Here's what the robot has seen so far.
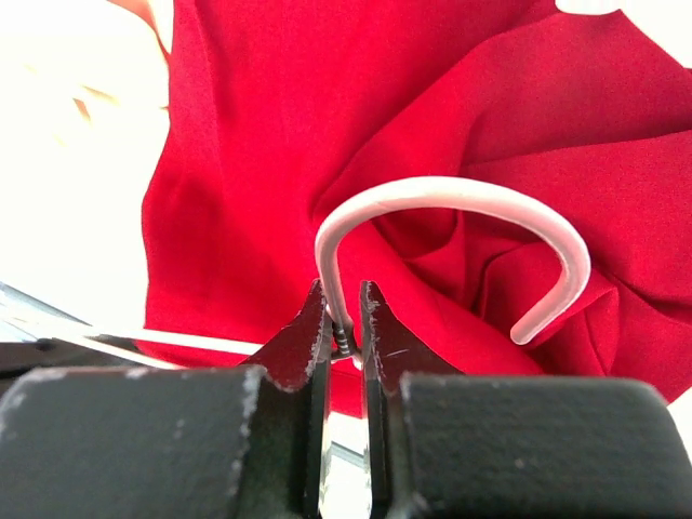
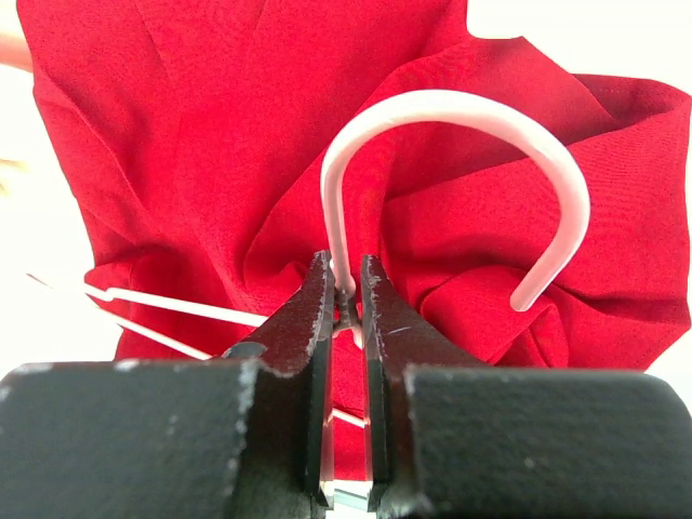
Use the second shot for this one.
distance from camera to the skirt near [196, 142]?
approximately 24.8 cm

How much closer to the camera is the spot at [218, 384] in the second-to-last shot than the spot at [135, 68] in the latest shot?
19.8 cm

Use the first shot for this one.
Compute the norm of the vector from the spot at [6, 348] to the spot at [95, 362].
approximately 5.1 cm

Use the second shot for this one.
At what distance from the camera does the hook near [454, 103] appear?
approximately 9.4 cm

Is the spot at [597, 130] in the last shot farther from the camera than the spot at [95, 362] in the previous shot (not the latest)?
no

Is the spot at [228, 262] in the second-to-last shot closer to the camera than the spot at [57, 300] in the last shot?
yes

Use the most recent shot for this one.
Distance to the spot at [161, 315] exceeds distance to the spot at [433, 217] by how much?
approximately 7.2 cm

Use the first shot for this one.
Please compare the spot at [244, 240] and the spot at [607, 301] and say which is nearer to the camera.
the spot at [607, 301]

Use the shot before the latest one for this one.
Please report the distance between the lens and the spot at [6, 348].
approximately 26.7 cm

